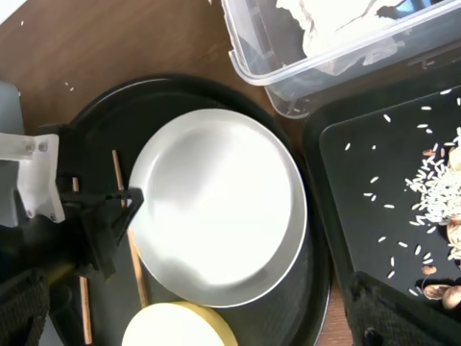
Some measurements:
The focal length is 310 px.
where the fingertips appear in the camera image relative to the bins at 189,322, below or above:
above
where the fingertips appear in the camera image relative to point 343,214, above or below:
below
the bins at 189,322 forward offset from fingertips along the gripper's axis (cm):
13.1
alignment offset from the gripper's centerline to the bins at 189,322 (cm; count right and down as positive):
[-0.6, 17.4]
